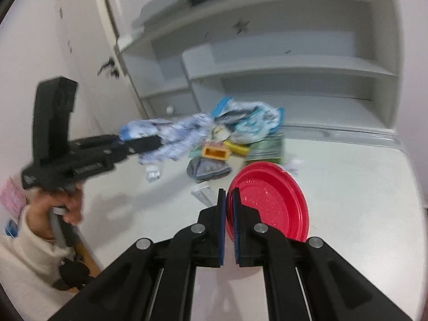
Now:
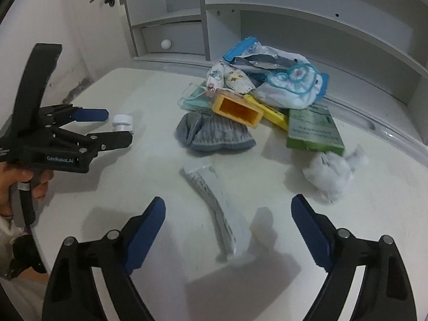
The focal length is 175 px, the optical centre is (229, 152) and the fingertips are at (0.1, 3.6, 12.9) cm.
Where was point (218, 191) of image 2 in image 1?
[211, 197]
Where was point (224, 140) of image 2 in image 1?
[212, 170]
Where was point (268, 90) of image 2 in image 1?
[236, 135]
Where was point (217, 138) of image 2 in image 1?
[208, 170]
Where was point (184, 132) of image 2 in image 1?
[190, 170]
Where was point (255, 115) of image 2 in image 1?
[225, 153]
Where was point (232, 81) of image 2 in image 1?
[216, 133]
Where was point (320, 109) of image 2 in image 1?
[275, 137]
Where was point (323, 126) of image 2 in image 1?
[271, 148]
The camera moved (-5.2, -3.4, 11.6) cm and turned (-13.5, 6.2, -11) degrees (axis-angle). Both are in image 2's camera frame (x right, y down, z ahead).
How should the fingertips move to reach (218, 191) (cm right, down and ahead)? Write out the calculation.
Same point in image 1: (211, 197)
Lens distortion: small
Without the rotation = (211, 197) rotated by (13.5, -6.2, 11) degrees = (188, 149)
Parallax in y = 149 − 191 = -42 px
Pixels from centre = 149 − 152 = -3 px
Depth = (focal length × move down − pixels from centre × move ahead) ÷ parallax = (175 × (-3.4) − (-3) × 11.6) ÷ (-42) = (-595 − (-34.8)) ÷ (-42) = -560.2 ÷ (-42) = 13.3 cm
Right of the camera = (x − centre x) × depth ÷ focal length = (218 − 229) × 13.3 ÷ 175 = -0.8 cm
Down from the camera = (y − centre y) × depth ÷ focal length = (191 − 152) × 13.3 ÷ 175 = 3.0 cm
From the fingertips = (right, down, depth) − fingertips = (-0.8, 3.0, 13.3) − (0.1, 3.6, 12.9) = (-0.9, -0.6, 0.4) cm
Between the fingers? maybe
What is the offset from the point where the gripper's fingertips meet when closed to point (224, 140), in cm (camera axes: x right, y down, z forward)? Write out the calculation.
Same point in image 1: (212, 170)
Lens distortion: small
Without the rotation = (212, 170) rotated by (13.5, -6.2, 11) degrees = (193, 123)
Parallax in x = 193 − 224 = -31 px
Pixels from centre = 193 − 229 = -36 px
Depth = (focal length × move right − pixels from centre × move ahead) ÷ parallax = (175 × (-5.2) − (-36) × 11.6) ÷ (-31) = (-910 − (-417.6)) ÷ (-31) = -492.4 ÷ (-31) = 15.9 cm
Right of the camera = (x − centre x) × depth ÷ focal length = (224 − 229) × 15.9 ÷ 175 = -0.5 cm
Down from the camera = (y − centre y) × depth ÷ focal length = (140 − 152) × 15.9 ÷ 175 = -1.1 cm
From the fingertips = (right, down, depth) − fingertips = (-0.5, -1.1, 15.9) − (0.1, 3.6, 12.9) = (-0.6, -4.7, 3.0) cm
Between the fingers? no
